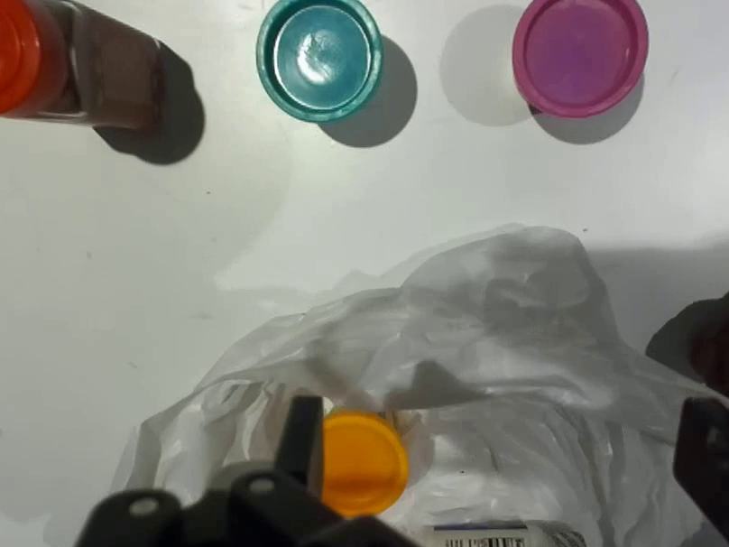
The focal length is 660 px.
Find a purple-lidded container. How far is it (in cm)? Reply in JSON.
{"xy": [581, 37], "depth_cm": 25.5}
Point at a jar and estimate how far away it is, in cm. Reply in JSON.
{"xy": [32, 60], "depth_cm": 21.7}
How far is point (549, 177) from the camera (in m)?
0.316
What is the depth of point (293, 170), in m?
0.324
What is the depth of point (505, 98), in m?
0.309
